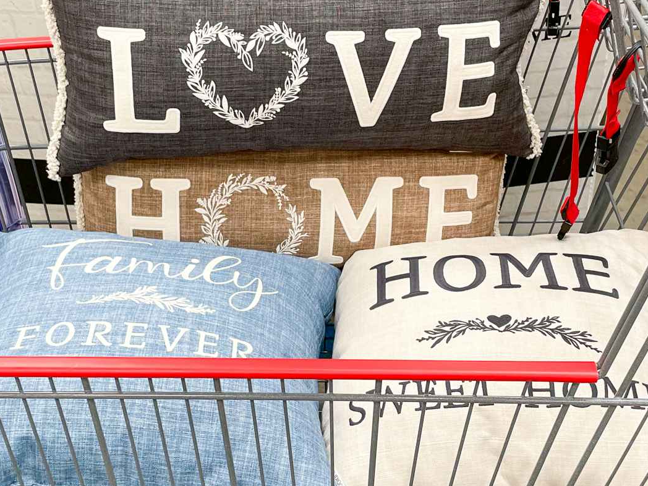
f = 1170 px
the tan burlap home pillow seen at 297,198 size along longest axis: 0.54 m.
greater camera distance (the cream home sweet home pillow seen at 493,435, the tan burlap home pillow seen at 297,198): The tan burlap home pillow.
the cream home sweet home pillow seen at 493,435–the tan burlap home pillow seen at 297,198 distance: 0.41 m.
